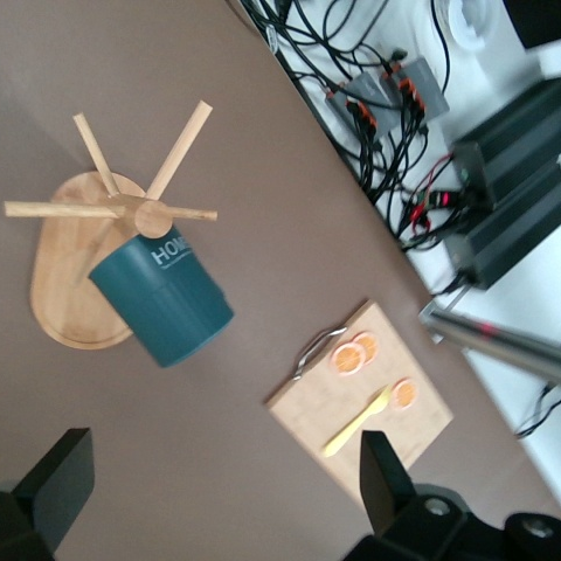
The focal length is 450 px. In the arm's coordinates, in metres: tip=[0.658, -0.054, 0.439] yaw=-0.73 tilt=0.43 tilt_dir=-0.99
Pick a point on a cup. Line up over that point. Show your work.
Cup: pixel (164, 304)
Spot straight below the gripper: (133, 321)
Gap right in the picture: about 0.021 m
Gap up in the picture: about 0.015 m
Picture right, in the arm's axes = (cos(yaw), sin(yaw)) = (cos(-0.73), sin(-0.73)) = (0.745, -0.667)
Picture up, in the arm's axes = (-sin(yaw), cos(yaw)) = (0.667, 0.745)
Move = gap right * picture right + gap up * picture up = 0.021 * (0.745, -0.667) + 0.015 * (0.667, 0.745) = (0.026, -0.003) m
Target = tip + move = (0.658, -0.054) + (0.026, -0.003) = (0.684, -0.057) m
Distance to move = sqrt(0.026^2 + (-0.003)^2) = 0.026 m
Lined up before moving (within 0.02 m)? 0.026 >= 0.02, so no
